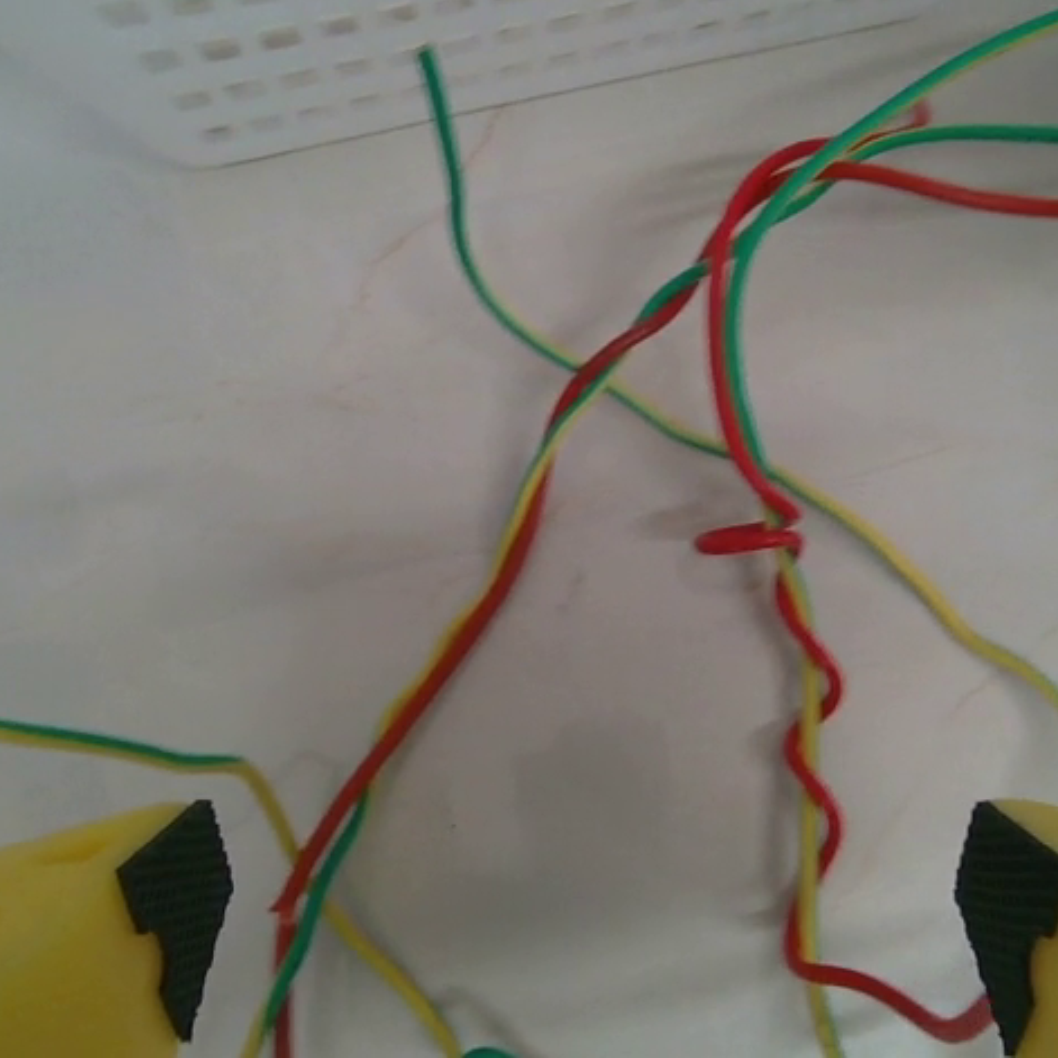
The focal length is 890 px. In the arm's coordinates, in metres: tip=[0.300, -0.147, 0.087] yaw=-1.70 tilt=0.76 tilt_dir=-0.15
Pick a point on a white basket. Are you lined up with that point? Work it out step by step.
White basket: pixel (225, 70)
Where the gripper would land if lowered vertically: (583, 829)
Offset right in the picture ≈ -0.063 m
Offset up in the picture ≈ 0.131 m
Picture right, in the arm's axes = (cos(yaw), sin(yaw)) = (cos(-1.70), sin(-1.70)) = (-0.129, -0.992)
Picture up, in the arm's axes = (-sin(yaw), cos(yaw)) = (0.992, -0.129)
Move = offset right × picture right + offset up × picture up = -0.063 × (-0.129, -0.992) + 0.131 × (0.992, -0.129) = (0.138, 0.046) m
Target = tip + move = (0.300, -0.147) + (0.138, 0.046) = (0.438, -0.101) m
Distance to move = √(0.138² + 0.046²) = 0.145 m
Lined up (within 0.02 m)? 0.145 ≥ 0.02, so no
